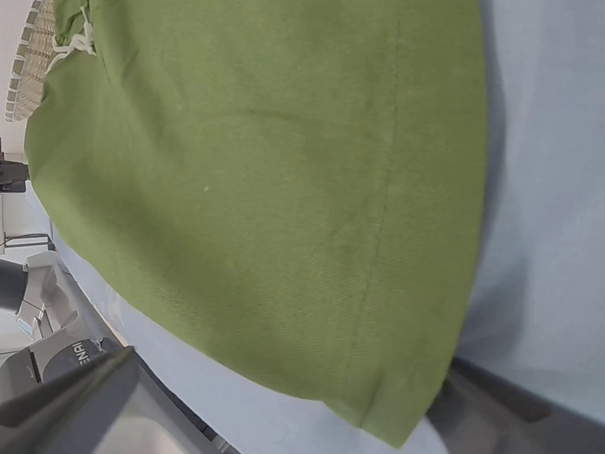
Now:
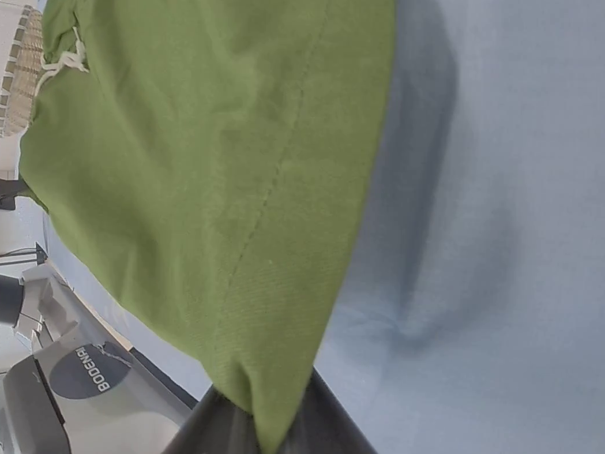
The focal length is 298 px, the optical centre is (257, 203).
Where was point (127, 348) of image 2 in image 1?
[124, 346]
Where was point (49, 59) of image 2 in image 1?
[60, 42]
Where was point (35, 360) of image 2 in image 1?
[31, 353]
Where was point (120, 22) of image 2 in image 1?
[131, 3]
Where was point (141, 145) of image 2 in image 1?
[144, 134]
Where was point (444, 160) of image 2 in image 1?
[503, 174]
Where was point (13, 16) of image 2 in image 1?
[29, 0]
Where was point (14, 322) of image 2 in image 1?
[16, 309]
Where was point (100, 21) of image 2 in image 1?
[110, 1]
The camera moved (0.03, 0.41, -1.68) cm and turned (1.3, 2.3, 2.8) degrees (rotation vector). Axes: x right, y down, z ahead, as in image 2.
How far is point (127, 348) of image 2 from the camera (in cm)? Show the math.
Same point in image 1: (124, 346)
Lens distortion: too large to triangulate
Estimated depth: about 25.4 cm
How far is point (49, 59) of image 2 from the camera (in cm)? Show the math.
Same point in image 1: (60, 42)
Lens distortion: too large to triangulate
Estimated depth: about 35.3 cm
